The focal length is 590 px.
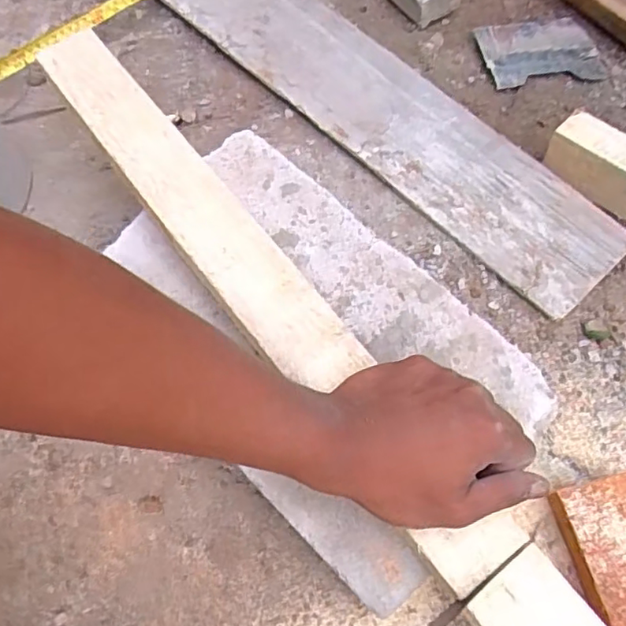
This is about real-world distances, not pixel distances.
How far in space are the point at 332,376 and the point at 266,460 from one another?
0.105 m

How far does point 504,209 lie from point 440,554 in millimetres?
333

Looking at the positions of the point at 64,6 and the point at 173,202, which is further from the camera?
the point at 64,6

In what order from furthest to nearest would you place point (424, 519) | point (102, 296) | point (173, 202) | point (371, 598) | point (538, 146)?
1. point (538, 146)
2. point (173, 202)
3. point (371, 598)
4. point (424, 519)
5. point (102, 296)

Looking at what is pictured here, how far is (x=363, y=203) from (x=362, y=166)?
0.138 feet

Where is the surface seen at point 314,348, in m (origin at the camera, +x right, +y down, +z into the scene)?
(0.001, 0.024, 0.390)

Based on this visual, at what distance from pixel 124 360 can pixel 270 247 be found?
211mm

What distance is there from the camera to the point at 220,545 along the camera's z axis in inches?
17.82

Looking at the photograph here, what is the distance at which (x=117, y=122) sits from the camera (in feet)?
1.537

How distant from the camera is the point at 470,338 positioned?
42.7cm

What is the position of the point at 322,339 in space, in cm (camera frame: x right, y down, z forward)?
(0.6, 1.8, 39.3)

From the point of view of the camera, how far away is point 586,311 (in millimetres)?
519

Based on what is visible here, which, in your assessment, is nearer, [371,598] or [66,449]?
[371,598]

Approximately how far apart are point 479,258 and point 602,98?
245 millimetres

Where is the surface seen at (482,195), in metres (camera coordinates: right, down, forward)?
(0.159, -0.111, 0.555)

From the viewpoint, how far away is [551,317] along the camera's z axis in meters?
0.518

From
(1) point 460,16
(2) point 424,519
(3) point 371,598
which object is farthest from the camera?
(1) point 460,16

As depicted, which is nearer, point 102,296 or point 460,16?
point 102,296

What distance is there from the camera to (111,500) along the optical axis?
1.538 ft

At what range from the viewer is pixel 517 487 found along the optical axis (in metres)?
0.343

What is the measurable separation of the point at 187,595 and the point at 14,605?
133 mm

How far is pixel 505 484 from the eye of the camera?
1.120 feet

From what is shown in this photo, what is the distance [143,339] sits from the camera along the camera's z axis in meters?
0.235
